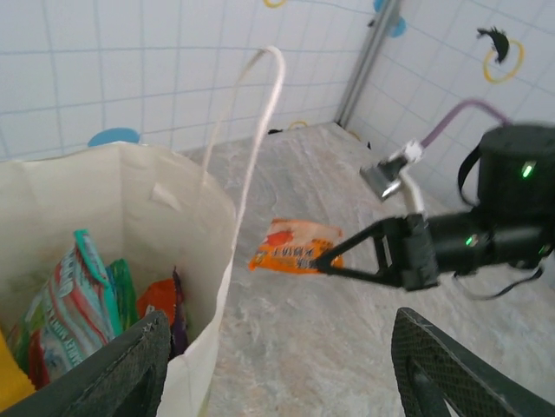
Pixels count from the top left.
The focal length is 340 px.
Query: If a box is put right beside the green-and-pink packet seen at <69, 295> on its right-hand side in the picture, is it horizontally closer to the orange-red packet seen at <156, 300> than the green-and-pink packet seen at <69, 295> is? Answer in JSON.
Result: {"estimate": "yes"}
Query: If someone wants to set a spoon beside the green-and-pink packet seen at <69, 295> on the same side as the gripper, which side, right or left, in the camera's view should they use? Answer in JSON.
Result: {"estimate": "right"}
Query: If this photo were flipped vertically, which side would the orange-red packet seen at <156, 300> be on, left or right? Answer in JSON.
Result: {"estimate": "left"}
